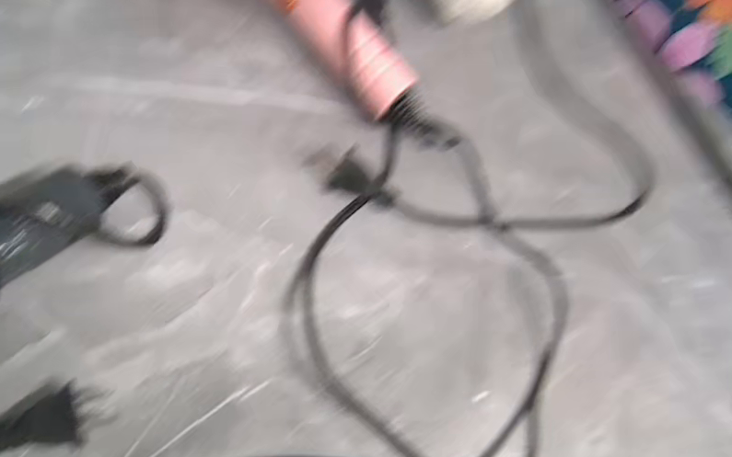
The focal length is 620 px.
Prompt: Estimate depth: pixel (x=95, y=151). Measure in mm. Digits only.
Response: 351

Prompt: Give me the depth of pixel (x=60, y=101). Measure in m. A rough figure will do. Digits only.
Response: 0.36

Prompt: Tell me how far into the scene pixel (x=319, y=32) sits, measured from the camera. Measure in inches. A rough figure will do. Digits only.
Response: 17

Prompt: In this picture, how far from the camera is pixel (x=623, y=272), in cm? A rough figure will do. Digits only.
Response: 48

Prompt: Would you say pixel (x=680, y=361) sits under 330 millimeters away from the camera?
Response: No

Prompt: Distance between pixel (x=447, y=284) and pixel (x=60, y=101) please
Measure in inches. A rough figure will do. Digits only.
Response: 10

